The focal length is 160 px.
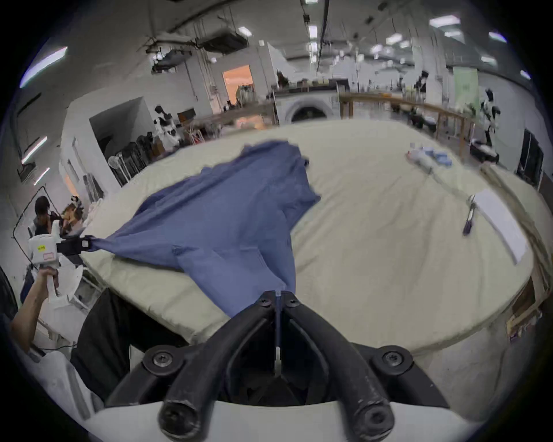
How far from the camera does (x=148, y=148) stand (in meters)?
3.482

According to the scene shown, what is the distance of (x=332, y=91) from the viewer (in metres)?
1.076

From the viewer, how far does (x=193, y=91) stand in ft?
13.793

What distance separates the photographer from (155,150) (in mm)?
3666

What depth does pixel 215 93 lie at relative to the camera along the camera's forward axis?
4602mm

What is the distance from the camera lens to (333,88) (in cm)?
106.0

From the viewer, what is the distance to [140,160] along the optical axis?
11.808 ft

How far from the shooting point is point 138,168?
11.830 feet

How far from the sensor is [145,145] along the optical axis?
3396mm
